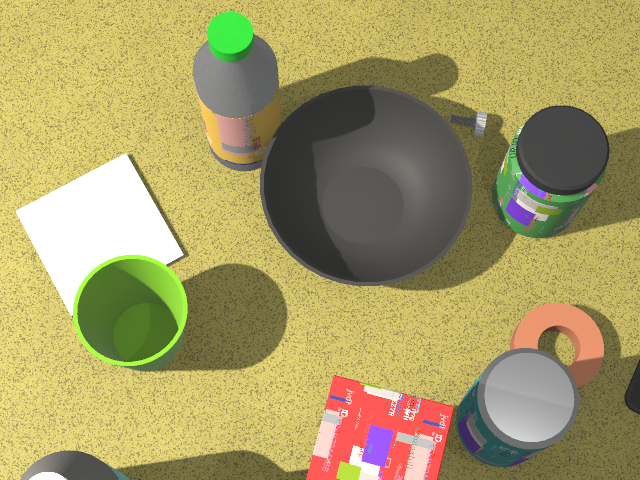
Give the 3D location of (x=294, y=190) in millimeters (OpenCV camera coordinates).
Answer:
(-20, -38, 908)

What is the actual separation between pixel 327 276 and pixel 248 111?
0.13 meters

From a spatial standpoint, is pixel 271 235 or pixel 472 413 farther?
pixel 271 235

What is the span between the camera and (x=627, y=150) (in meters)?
0.94

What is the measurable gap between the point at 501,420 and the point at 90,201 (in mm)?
367

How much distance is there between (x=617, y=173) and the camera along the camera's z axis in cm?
93.0

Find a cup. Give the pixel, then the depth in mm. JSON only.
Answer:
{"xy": [131, 313], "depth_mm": 890}

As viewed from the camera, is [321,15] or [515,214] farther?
[321,15]

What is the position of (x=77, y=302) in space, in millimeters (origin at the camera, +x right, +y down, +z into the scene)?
(-167, 43, 808)

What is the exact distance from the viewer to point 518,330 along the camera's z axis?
0.87m

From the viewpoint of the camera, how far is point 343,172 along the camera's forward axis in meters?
0.92

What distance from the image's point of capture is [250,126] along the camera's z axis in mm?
842

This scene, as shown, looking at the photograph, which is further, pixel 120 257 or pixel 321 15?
pixel 321 15

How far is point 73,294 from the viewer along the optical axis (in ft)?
2.93

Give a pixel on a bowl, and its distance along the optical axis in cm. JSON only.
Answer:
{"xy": [366, 185], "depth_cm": 92.1}

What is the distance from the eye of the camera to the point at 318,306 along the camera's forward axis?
35.32 inches

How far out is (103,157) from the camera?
0.93 meters

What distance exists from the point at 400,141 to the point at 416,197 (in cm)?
4.6

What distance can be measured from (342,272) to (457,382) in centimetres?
12.0
